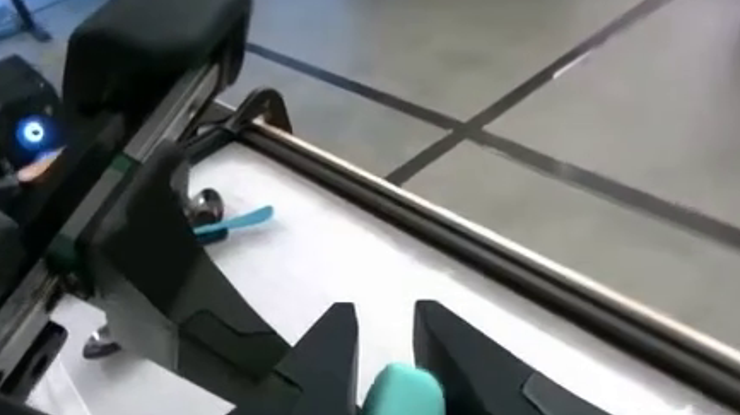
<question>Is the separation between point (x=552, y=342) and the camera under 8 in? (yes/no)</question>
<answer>No.</answer>
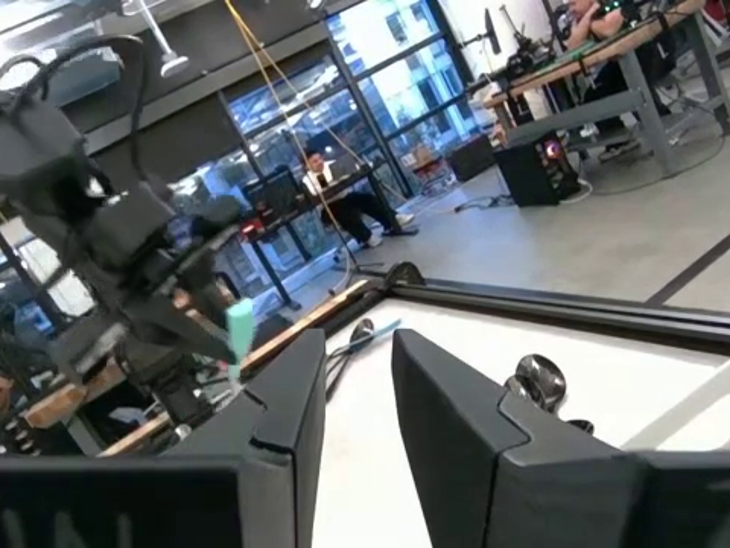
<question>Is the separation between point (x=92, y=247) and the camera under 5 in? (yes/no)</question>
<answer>No.</answer>
